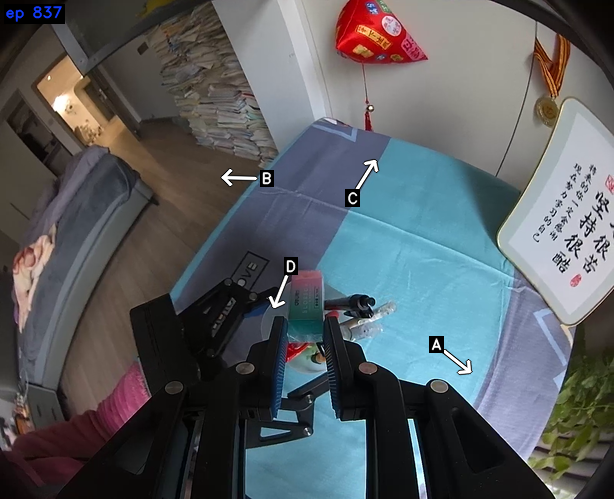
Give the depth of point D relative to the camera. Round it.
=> About 19 cm from the camera.
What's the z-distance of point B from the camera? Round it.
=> I'd say 122 cm.
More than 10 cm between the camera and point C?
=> Yes.
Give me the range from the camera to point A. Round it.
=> Its depth is about 20 cm.
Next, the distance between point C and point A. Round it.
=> That's roughly 33 cm.
